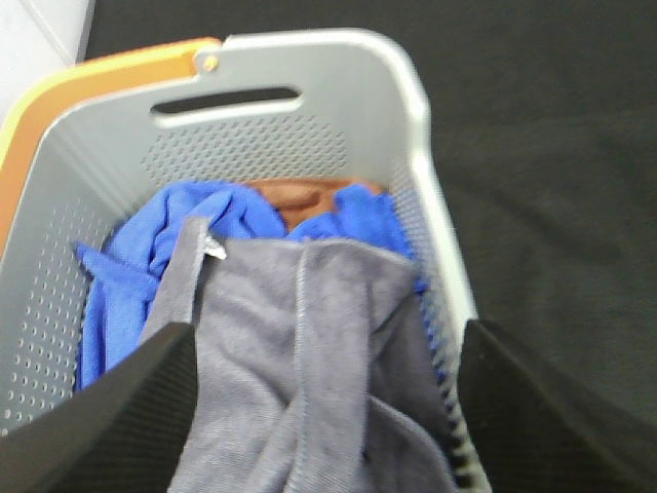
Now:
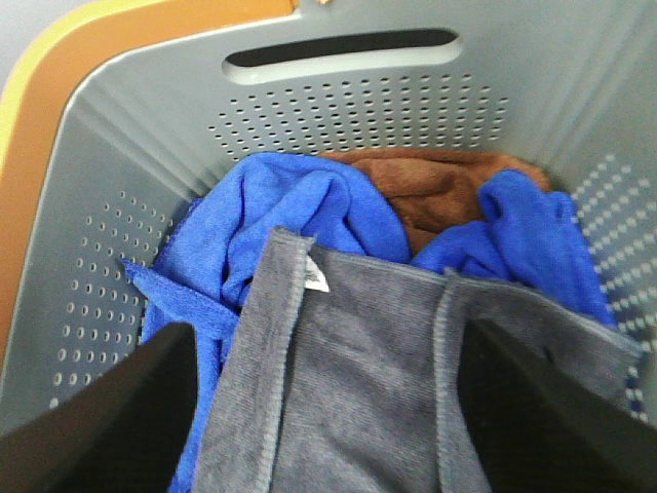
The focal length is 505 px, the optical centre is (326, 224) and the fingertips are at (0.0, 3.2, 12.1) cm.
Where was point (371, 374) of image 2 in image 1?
[255, 312]
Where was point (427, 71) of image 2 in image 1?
[286, 115]
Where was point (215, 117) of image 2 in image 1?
[145, 153]
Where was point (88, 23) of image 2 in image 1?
[62, 82]
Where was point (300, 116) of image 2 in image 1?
[206, 153]
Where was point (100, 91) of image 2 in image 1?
[66, 127]
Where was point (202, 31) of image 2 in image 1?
[135, 88]
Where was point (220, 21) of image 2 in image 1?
[147, 81]
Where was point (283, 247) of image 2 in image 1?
[191, 225]
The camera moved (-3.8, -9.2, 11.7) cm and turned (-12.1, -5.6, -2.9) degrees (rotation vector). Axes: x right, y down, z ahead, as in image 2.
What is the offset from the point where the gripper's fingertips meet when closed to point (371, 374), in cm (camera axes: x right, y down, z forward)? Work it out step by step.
Match in image 1: (255, 312)
Lens distortion: small
With the camera's turn undone = (255, 312) rotated by (12.1, 5.6, 2.9) degrees = (304, 202)
Shift in y = 202 - 374 = -172 px
Pixels from centre = 202 - 224 = -22 px
Depth = (focal length · move down - pixels from centre · move ahead) / shift = (505 · (-9.2) - (-22) · 11.7) / (-172) = (-4646 - (-257.4)) / (-172) = -4388.6 / (-172) = 25.5 cm
Right of the camera = (x - centre x) · depth / focal length = (371 - 326) · 25.5 / 505 = 2.3 cm
Down from the camera = (y - centre y) · depth / focal length = (374 - 224) · 25.5 / 505 = 7.6 cm
Offset = (right, down, depth) - fingertips = (2.3, 7.6, 25.5) - (0.0, 3.2, 12.1) = (2.3, 4.4, 13.4) cm
Between the fingers? no
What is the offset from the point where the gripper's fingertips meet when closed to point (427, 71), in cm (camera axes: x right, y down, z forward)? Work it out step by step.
Match in image 1: (286, 115)
Lens distortion: small
With the camera's turn undone = (286, 115) rotated by (12.1, 5.6, 2.9) degrees = (343, -4)
Shift in x = 343 - 427 = -84 px
Pixels from centre = 343 - 326 = 17 px
Depth = (focal length · move right - pixels from centre · move ahead) / shift = (505 · (-3.8) - 17 · 11.7) / (-84) = (-1919 - 198.9) / (-84) = -2117.9 / (-84) = 25.2 cm
Right of the camera = (x - centre x) · depth / focal length = (427 - 326) · 25.2 / 505 = 5.0 cm
Down from the camera = (y - centre y) · depth / focal length = (71 - 224) · 25.2 / 505 = -7.6 cm
Offset = (right, down, depth) - fingertips = (5.0, -7.6, 25.2) - (0.0, 3.2, 12.1) = (5.0, -10.8, 13.1) cm
Between the fingers? no
